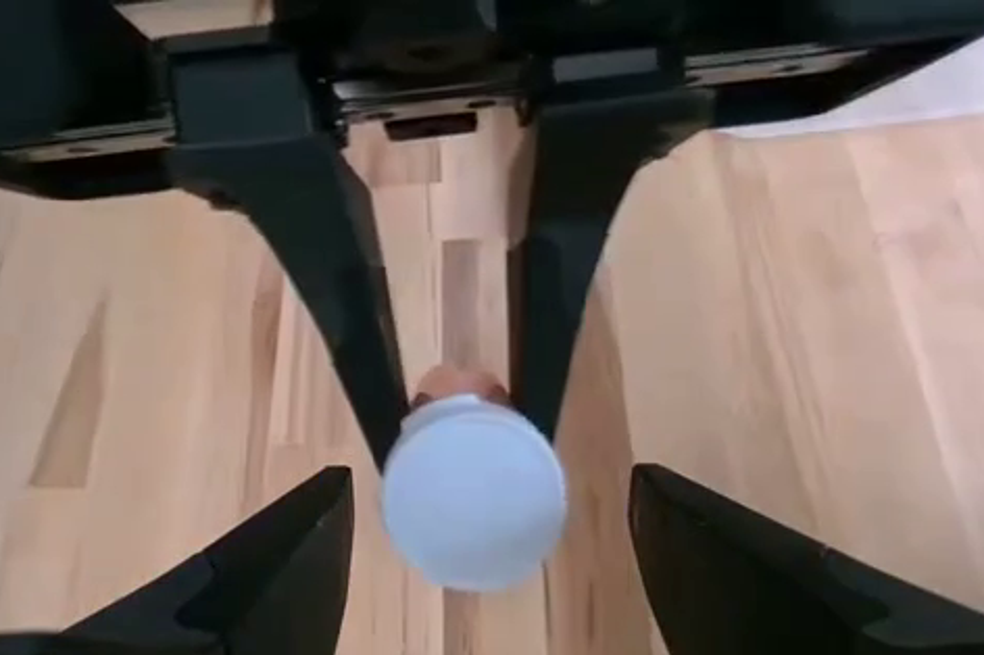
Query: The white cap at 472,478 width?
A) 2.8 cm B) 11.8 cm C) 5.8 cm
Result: A) 2.8 cm
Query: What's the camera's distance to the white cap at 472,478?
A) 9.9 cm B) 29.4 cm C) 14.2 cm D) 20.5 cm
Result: A) 9.9 cm
